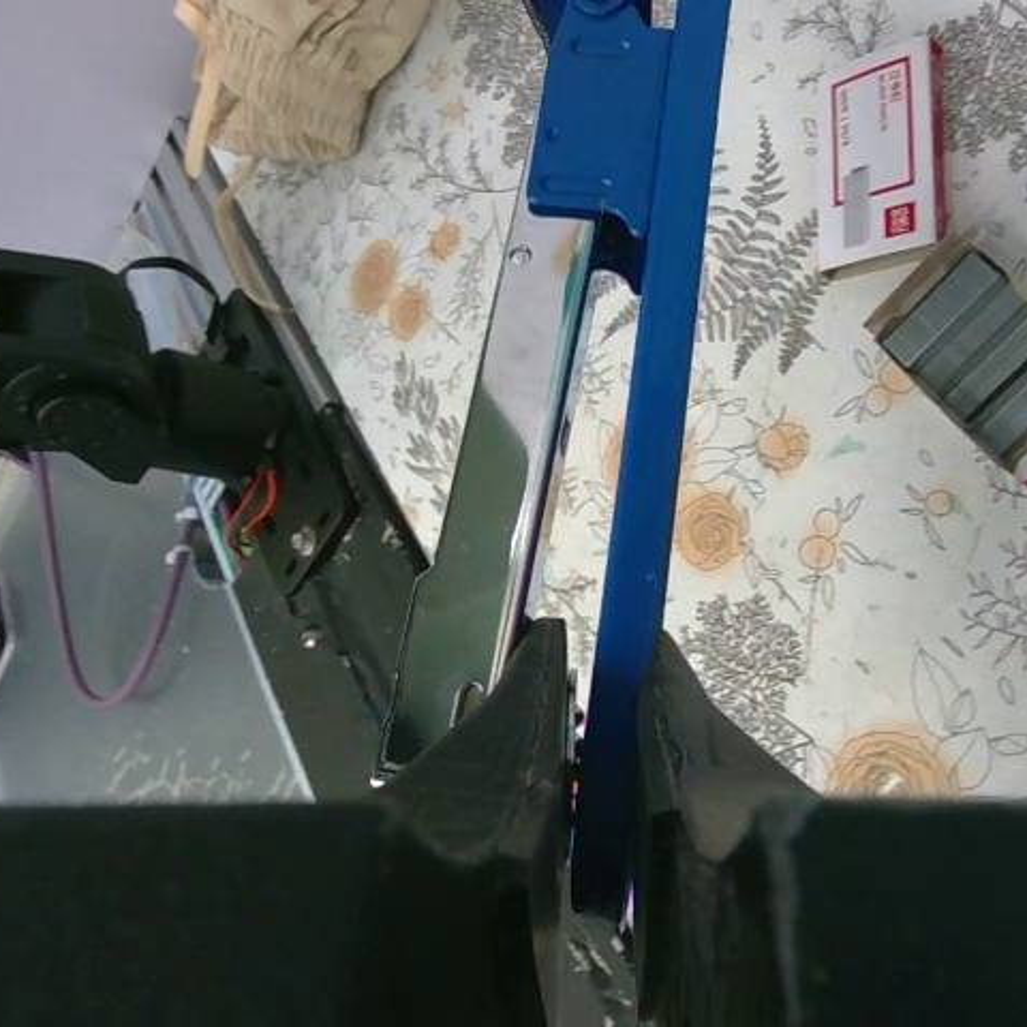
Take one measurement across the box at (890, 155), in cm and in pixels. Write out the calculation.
Real size ≈ 3.9 cm
Edge pixels: (820, 160), (941, 153)
Size in pixels = √((941 - 820)² + (160 - 153)²) = 121 px
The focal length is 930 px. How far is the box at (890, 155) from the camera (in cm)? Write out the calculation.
Distance from the camera = focal length · real size / size in pixels = 930 · 3.9 / 121 = 30.0 cm
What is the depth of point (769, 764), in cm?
8.7
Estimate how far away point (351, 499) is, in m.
0.453
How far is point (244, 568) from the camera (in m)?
0.516
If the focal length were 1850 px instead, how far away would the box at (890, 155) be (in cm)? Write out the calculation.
Distance from the camera = focal length · real size / size in pixels = 1850 · 3.9 / 121 = 59.6 cm
